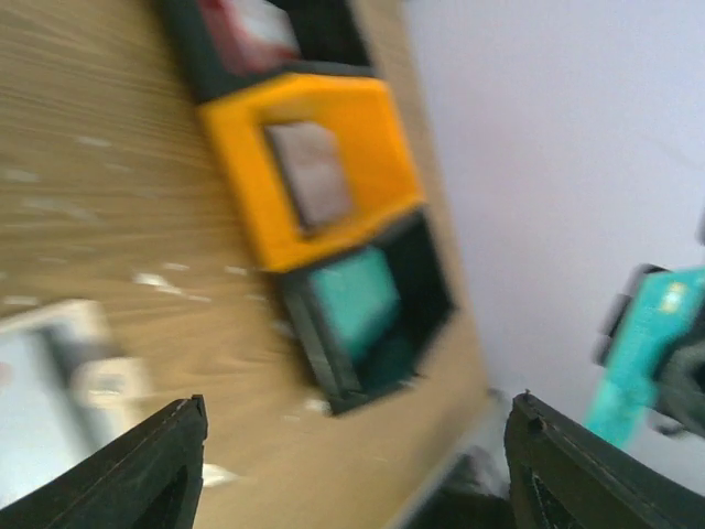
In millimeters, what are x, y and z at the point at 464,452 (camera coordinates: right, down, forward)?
(150, 242, 568)

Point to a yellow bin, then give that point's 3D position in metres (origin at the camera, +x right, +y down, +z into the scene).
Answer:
(245, 176), at (-0.073, -0.063, 0.297)

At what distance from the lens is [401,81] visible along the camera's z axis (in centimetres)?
64.6

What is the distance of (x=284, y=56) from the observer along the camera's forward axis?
1.295 ft

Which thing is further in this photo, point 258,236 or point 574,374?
point 574,374

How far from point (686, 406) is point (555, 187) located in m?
0.535

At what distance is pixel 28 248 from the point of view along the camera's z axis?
211mm

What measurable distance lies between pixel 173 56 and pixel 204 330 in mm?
195

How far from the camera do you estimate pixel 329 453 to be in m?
0.360

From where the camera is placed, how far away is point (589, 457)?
0.064 metres

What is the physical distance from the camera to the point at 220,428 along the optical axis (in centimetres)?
28.0

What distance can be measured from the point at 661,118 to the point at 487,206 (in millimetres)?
255

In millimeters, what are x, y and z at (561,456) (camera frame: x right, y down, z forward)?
(33, 30, 68)

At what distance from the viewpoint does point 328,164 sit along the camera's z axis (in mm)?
410

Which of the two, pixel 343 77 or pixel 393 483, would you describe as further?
pixel 393 483

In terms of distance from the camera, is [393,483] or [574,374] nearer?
[393,483]

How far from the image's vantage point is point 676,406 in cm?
17.5

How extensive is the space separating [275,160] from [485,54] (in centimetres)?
51.2
